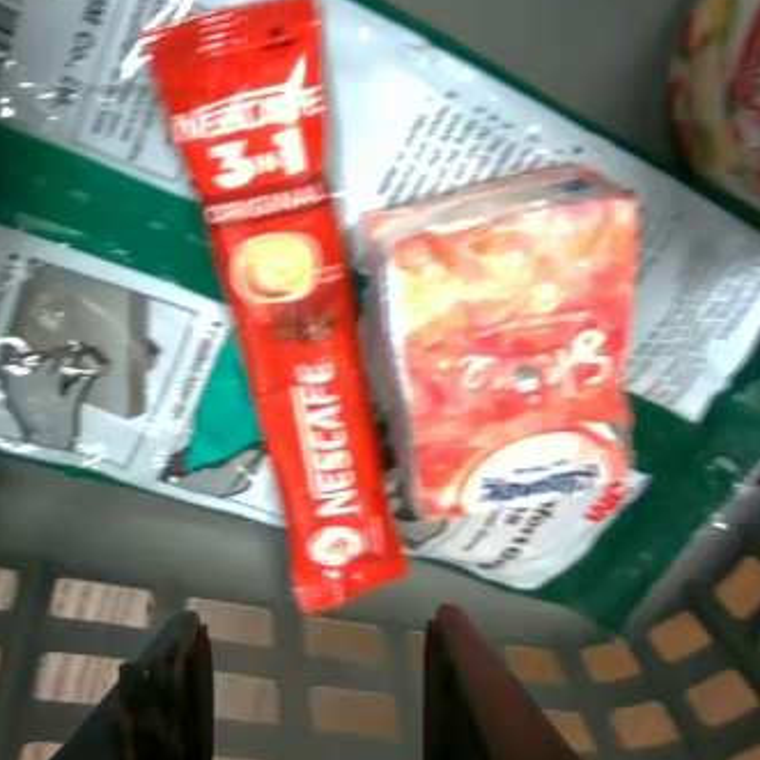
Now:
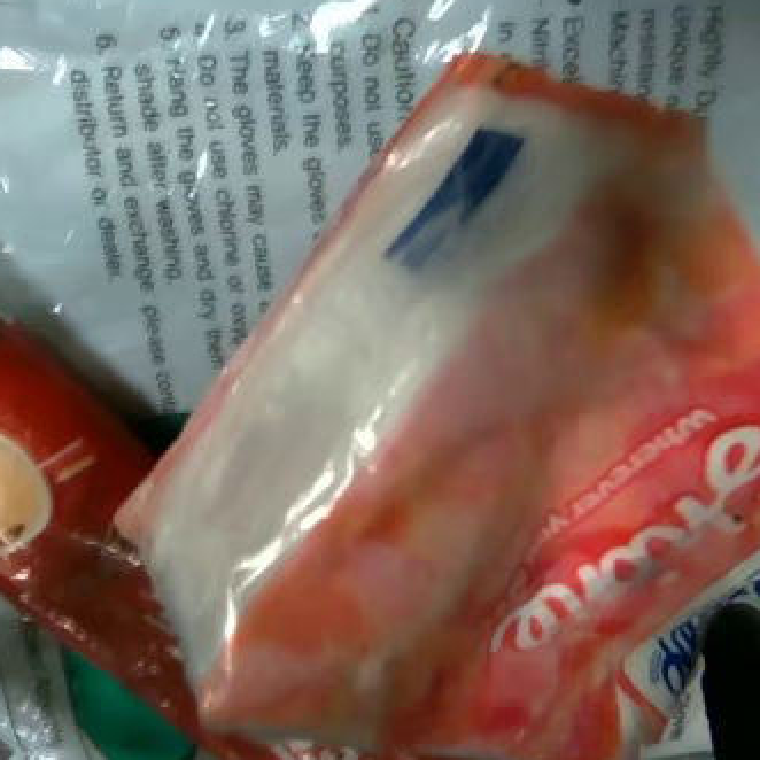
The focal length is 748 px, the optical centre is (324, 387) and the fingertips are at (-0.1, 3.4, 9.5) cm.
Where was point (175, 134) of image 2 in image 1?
[450, 150]
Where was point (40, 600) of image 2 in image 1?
[258, 332]
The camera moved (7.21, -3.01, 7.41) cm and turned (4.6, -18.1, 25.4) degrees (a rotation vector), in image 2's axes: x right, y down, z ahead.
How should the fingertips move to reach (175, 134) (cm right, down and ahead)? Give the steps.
Match in image 1: (450, 150)
Lens distortion: small
With the camera's turn undone = (450, 150) rotated by (-4.6, 18.1, -25.4) degrees = (586, 110)
Parallax in x = 586 - 175 = 411 px
Pixels from centre = 586 - 324 = 262 px
Depth = (focal length * move right - pixels from centre * move ahead) / parallax = (748 * 7.21 - 262 * 7.41) / 411 = (5393.08 - 1941.42) / 411 = 3451.66 / 411 = 8.4 cm
Right of the camera = (x - centre x) * depth / focal length = (175 - 324) * 8.4 / 748 = -1.7 cm
Down from the camera = (y - centre y) * depth / focal length = (134 - 387) * 8.4 / 748 = -2.8 cm
From the fingertips = (right, down, depth) - fingertips = (-1.7, -2.8, 8.4) - (-0.1, 3.4, 9.5) = (-1.6, -6.2, -1.1) cm
Would the fingertips close on that exact spot? no
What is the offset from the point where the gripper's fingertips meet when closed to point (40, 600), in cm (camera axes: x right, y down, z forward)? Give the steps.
Match in image 1: (258, 332)
Lens distortion: small
With the camera's turn undone = (258, 332) rotated by (-4.6, 18.1, -25.4) degrees = (485, 372)
Parallax in x = 485 - 40 = 445 px
Pixels from centre = 485 - 324 = 161 px
Depth = (focal length * move right - pixels from centre * move ahead) / parallax = (748 * 7.21 - 161 * 7.41) / 445 = (5393.08 - 1193.01) / 445 = 4200.07 / 445 = 9.4 cm
Right of the camera = (x - centre x) * depth / focal length = (40 - 324) * 9.4 / 748 = -3.6 cm
Down from the camera = (y - centre y) * depth / focal length = (600 - 387) * 9.4 / 748 = 2.7 cm
From the fingertips = (right, down, depth) - fingertips = (-3.6, 2.7, 9.4) - (-0.1, 3.4, 9.5) = (-3.5, -0.7, -0.1) cm
Would the fingertips close on that exact spot? maybe
